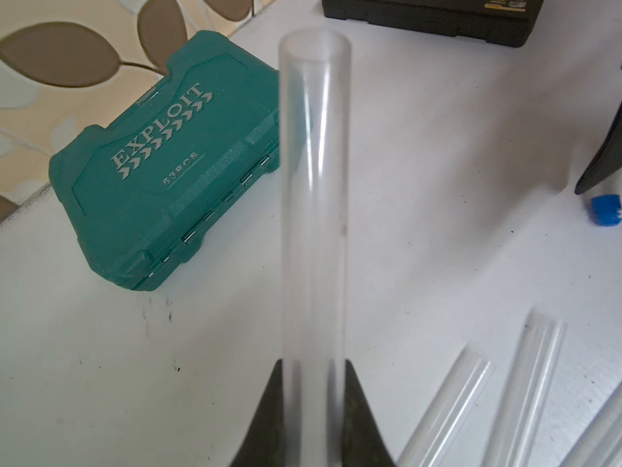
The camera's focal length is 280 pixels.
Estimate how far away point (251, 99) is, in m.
0.269
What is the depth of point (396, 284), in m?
0.228
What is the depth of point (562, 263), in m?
0.209
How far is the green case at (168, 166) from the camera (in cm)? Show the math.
Actual size ≈ 23.0 cm
Opposite edges: (79, 243), (277, 74)
Size in the image = √((277 − 79)² + (243 − 74)²) = 260 px
Depth = focal length × actual size / size in the image = 280 × 23.0 / 260 = 24.8 cm
